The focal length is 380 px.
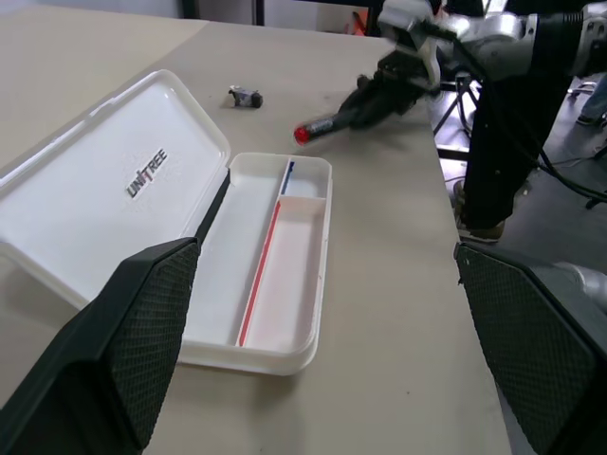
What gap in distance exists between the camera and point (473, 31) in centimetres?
34.4

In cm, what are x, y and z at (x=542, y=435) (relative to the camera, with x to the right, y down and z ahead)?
(4.2, 3.7, 6.6)

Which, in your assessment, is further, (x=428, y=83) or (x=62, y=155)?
(x=428, y=83)

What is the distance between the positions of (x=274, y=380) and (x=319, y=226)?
120mm

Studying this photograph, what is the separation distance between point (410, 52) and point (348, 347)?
273 millimetres

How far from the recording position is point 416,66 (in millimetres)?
353

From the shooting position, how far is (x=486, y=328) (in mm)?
86

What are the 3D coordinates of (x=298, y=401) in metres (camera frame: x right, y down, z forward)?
(-0.002, 0.084, 0.182)

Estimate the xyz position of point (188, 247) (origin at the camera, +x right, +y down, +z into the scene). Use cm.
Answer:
(-2.9, 0.5, 9.4)

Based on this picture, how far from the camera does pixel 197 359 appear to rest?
18.6cm

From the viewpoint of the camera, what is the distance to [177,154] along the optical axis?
0.260 meters

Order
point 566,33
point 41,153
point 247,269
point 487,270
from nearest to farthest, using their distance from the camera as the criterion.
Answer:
point 487,270 < point 41,153 < point 247,269 < point 566,33

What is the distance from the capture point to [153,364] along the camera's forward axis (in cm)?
7.1

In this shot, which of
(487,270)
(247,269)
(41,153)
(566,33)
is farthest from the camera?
(566,33)

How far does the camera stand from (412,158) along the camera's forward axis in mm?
364

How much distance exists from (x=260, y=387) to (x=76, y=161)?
0.493ft

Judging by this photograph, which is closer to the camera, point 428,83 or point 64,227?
point 64,227

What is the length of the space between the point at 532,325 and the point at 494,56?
0.370 meters

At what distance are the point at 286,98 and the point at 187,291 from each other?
1.311ft

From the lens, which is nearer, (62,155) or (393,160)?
(62,155)

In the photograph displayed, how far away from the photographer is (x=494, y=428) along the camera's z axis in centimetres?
17.8

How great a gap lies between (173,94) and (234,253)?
12.6 centimetres

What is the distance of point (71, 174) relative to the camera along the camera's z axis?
0.627 ft
